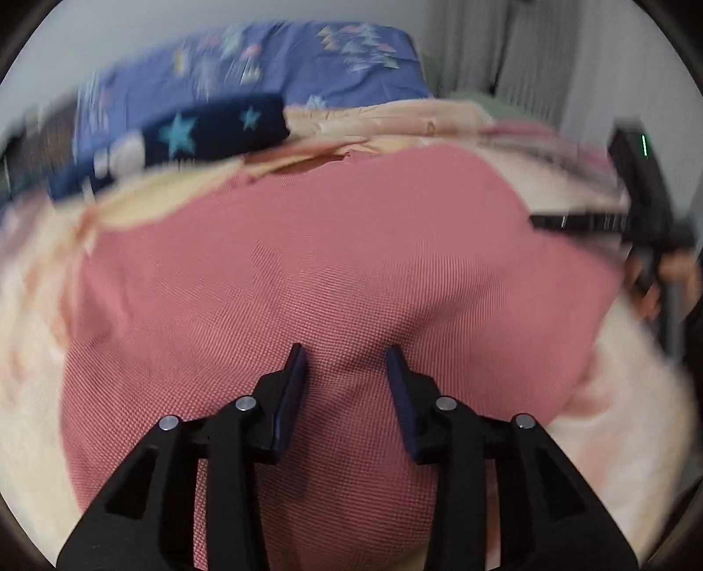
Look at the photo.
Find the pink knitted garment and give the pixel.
(342,281)

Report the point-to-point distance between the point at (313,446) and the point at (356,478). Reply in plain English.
Looks like 22 millimeters.

